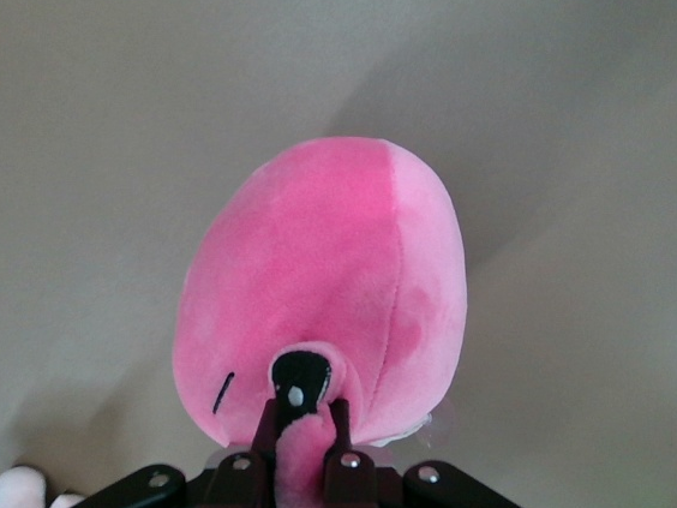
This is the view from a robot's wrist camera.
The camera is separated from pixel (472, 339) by 15.0 inches.
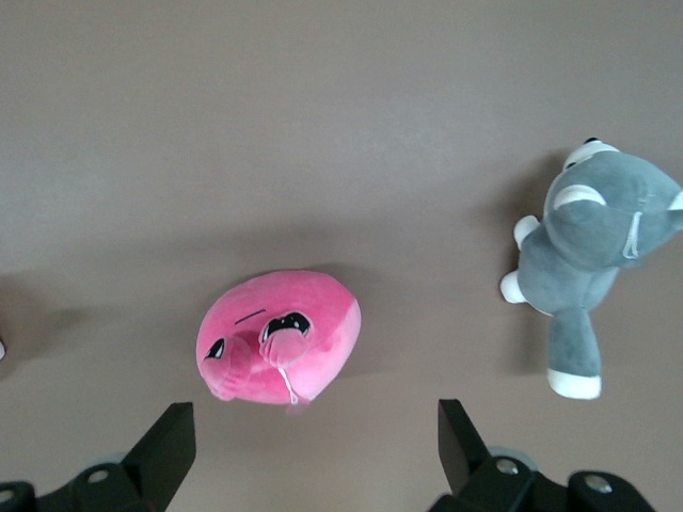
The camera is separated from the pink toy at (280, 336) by 13.9 inches.
